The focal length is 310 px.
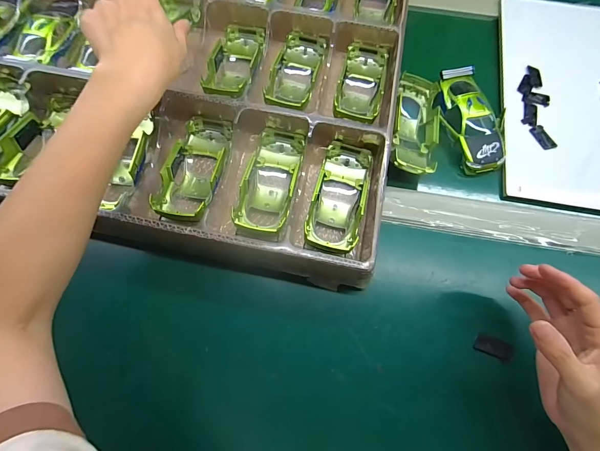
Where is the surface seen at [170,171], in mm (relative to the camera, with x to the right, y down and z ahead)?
(-136, -57, 329)

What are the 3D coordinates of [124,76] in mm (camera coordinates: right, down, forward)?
(-137, -117, 245)

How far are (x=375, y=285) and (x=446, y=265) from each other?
83 millimetres

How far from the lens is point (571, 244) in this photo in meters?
0.35

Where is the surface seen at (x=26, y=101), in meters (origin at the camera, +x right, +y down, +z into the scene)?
(-0.313, -0.142, 0.359)

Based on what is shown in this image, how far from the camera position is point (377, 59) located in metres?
0.41

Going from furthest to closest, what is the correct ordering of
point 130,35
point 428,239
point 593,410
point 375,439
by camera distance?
1. point 428,239
2. point 375,439
3. point 130,35
4. point 593,410

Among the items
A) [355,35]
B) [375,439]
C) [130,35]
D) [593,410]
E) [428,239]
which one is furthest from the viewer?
[355,35]

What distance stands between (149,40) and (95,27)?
41 mm

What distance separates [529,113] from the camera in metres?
0.40

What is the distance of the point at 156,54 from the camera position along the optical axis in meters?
0.27

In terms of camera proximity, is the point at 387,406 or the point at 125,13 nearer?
the point at 125,13

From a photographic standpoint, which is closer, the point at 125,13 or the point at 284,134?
the point at 125,13

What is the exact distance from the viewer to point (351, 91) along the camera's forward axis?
393 mm

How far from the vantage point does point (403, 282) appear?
0.33 m

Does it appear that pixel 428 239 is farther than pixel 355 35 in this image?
No

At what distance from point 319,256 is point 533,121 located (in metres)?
0.33

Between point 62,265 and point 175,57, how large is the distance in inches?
7.81

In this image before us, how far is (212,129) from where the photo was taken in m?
0.37

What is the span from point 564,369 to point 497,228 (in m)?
0.16

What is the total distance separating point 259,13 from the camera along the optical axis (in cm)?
39.6

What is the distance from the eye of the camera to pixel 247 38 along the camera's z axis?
41.7cm

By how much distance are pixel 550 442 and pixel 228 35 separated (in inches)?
22.21
